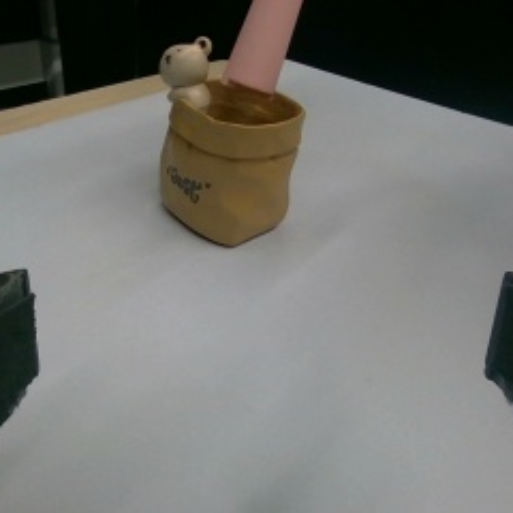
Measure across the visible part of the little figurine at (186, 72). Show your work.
True size ≈ 2.4 cm
Edge pixels: (161, 72), (206, 72)
Apparent size = 206 - 161 = 45 px
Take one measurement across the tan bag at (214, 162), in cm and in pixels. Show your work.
True size ≈ 7.5 cm
Edge pixels: (164, 152), (288, 177)
Apparent size = √((288 - 164)² + (177 - 152)²) = 126 px
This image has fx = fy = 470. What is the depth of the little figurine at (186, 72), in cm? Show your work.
Distance = focal length · true size / apparent size = 470 · 2.4 / 45 = 25.1 cm
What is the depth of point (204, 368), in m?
0.210
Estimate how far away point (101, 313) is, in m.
0.230
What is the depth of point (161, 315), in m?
0.233
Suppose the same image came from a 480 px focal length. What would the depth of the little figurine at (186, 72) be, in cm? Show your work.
Distance = focal length · true size / apparent size = 480 · 2.4 / 45 = 25.6 cm
